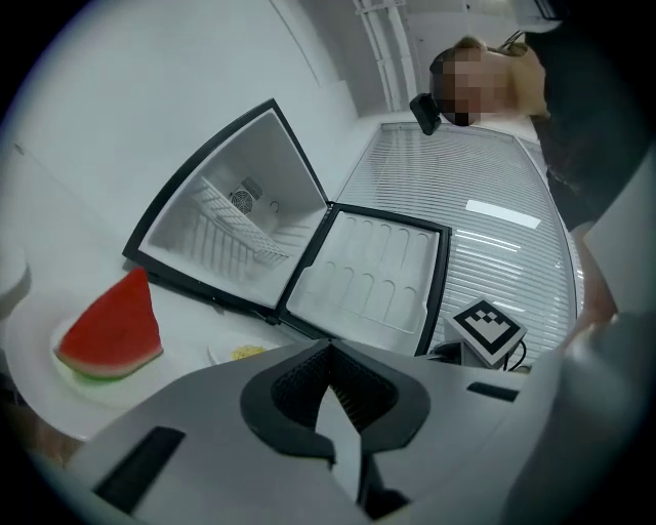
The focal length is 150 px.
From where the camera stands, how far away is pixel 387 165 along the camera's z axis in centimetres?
76.0

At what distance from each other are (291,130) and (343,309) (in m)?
0.515

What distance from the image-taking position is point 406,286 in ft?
1.268

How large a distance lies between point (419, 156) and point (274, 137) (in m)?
0.829

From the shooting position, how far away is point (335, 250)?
19.21 inches

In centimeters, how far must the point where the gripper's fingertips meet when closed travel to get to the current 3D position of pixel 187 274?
30.8

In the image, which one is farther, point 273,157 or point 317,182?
point 317,182

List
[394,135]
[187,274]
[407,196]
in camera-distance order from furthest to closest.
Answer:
1. [394,135]
2. [407,196]
3. [187,274]

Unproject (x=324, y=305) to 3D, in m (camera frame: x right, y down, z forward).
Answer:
(-0.009, 0.116, 0.425)

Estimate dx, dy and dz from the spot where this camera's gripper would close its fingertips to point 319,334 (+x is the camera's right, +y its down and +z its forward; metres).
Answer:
(-0.030, 0.135, 0.279)

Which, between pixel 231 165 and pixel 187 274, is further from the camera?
pixel 231 165

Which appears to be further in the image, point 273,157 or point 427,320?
point 273,157

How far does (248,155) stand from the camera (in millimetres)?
424

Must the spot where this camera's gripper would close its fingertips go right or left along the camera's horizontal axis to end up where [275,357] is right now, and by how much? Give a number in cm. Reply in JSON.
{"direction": "left", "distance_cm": 3.7}

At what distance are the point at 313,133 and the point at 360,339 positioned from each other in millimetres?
1124

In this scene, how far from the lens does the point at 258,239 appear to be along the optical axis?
1.558ft

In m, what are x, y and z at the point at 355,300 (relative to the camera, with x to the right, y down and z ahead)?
(0.075, 0.101, 0.410)

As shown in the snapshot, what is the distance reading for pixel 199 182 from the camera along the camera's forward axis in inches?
10.05

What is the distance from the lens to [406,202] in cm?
60.8

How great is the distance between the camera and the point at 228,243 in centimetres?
48.5

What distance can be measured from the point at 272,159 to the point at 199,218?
292mm

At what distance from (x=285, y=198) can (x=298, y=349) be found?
0.608 meters

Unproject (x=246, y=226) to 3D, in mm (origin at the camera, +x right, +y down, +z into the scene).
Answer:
(-228, -106, 400)

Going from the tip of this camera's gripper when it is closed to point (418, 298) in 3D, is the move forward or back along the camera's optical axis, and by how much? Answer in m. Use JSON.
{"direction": "forward", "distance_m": 0.249}

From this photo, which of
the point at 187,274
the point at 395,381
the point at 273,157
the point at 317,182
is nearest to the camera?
the point at 395,381

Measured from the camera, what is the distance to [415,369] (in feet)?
0.199

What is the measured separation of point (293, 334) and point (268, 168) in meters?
0.544
